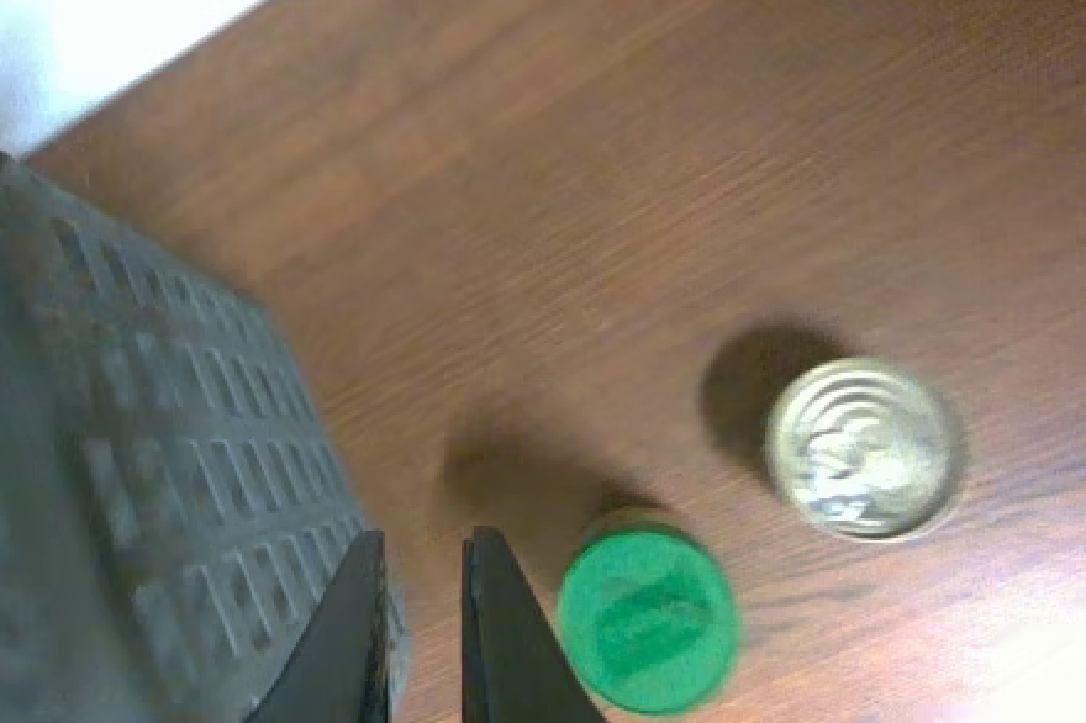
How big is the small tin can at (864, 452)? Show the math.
Physical size ≈ 7.1 cm
Edges: (808, 516), (923, 388)
Size in pixels = sqrt((923 - 808)^2 + (516 - 388)^2) = 172 px
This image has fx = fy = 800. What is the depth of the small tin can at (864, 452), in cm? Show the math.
Distance = focal length * physical size / size in pixels = 800 * 7.1 / 172 = 33.0 cm
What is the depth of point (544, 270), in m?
0.404
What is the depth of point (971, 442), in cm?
34.9
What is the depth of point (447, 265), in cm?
41.6
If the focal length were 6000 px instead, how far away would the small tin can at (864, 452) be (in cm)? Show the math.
Distance = focal length * physical size / size in pixels = 6000 * 7.1 / 172 = 247.7 cm
